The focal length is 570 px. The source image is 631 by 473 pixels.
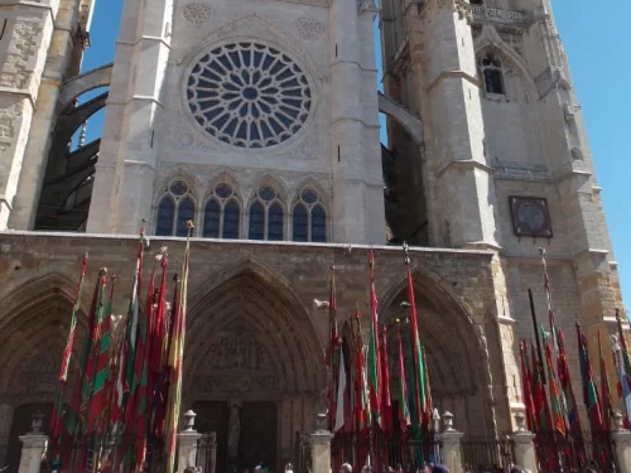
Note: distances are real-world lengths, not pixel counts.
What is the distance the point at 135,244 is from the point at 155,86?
466 centimetres

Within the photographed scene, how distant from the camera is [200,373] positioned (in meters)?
11.9

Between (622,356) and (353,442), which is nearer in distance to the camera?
(353,442)

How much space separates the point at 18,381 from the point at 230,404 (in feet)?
13.5

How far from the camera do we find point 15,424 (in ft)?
37.6

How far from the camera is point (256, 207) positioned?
46.5 feet

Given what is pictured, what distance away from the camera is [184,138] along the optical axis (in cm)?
1456

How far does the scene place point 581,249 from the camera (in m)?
14.5

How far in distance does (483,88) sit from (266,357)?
10.6 m

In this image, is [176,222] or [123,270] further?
[176,222]

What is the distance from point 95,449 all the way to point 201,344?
171 inches

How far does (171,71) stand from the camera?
15259 millimetres

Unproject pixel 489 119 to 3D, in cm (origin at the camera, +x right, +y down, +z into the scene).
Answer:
(515, -348, 1681)

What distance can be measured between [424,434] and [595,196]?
9.72 meters

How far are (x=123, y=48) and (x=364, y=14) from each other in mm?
7115

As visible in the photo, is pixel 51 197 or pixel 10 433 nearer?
pixel 10 433

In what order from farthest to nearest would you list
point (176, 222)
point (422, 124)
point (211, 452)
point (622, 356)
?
1. point (422, 124)
2. point (176, 222)
3. point (622, 356)
4. point (211, 452)

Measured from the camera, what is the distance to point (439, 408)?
12548mm

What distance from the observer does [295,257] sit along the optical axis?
39.1 feet

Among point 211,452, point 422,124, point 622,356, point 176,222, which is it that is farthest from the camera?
point 422,124

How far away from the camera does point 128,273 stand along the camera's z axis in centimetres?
1131

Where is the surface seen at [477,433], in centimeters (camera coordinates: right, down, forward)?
(338, 409, 1180)

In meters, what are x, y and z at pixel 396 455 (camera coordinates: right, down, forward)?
(1.37, 3.67, 9.54)
